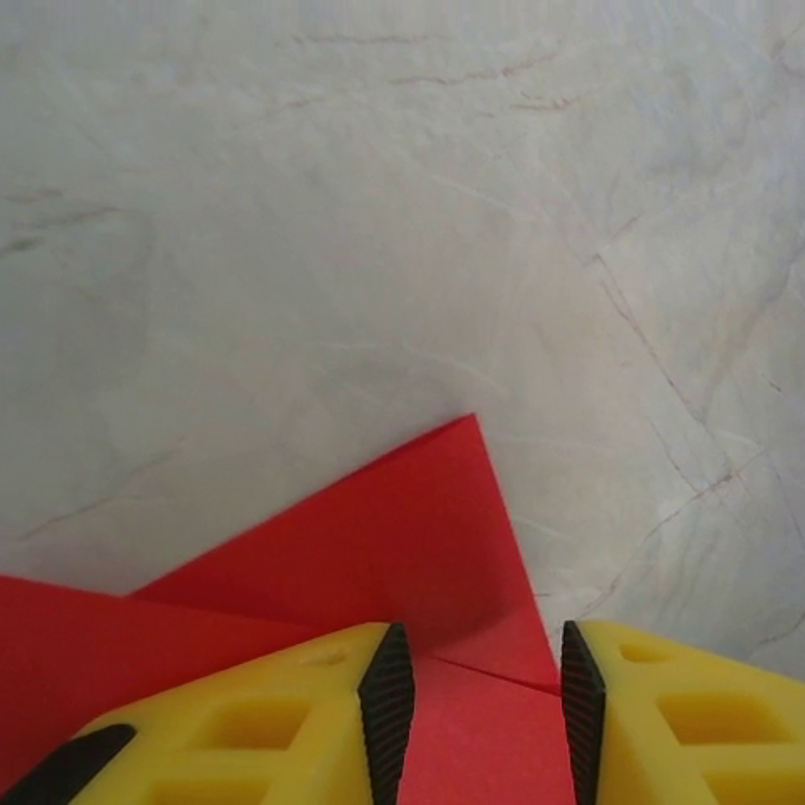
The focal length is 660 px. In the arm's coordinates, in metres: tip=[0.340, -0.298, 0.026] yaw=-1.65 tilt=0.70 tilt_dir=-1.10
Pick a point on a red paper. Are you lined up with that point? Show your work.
Red paper: pixel (408, 540)
Spot straight below the gripper: (455, 637)
Error right in the image ~ -0.008 m
Error up in the image ~ 0.016 m
Image right, in the arm's axes = (cos(yaw), sin(yaw)) = (cos(-1.65), sin(-1.65)) = (-0.079, -0.997)
Image up, in the arm's axes = (-sin(yaw), cos(yaw)) = (0.997, -0.079)
Move = error right * image right + error up * image up = -0.008 * (-0.079, -0.997) + 0.016 * (0.997, -0.079) = (0.017, 0.007) m
Target = tip + move = (0.340, -0.298) + (0.017, 0.007) = (0.357, -0.291) m
Distance to move = sqrt(0.017**2 + 0.007**2) = 0.018 m
Lined up (within 0.02 m)? 0.018 < 0.02, so yes
